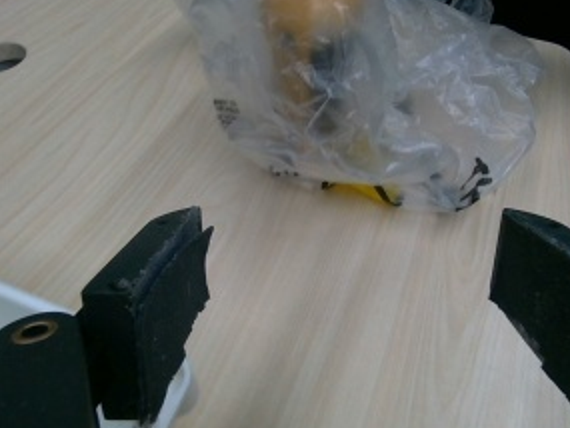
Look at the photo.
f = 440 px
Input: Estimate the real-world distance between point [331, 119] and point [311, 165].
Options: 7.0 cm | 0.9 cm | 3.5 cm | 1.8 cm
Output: 3.5 cm
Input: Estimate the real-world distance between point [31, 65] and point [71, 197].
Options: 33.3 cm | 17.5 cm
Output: 17.5 cm
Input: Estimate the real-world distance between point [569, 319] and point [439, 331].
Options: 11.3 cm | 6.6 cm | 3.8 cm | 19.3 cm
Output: 19.3 cm
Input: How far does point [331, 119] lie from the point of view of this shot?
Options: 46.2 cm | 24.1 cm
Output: 24.1 cm
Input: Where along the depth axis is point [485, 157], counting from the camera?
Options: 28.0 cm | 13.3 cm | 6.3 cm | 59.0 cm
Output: 28.0 cm
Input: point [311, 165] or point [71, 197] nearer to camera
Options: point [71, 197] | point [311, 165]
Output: point [311, 165]
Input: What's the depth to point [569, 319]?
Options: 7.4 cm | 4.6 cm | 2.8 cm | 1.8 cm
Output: 7.4 cm
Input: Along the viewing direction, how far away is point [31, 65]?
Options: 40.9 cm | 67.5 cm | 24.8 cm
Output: 40.9 cm
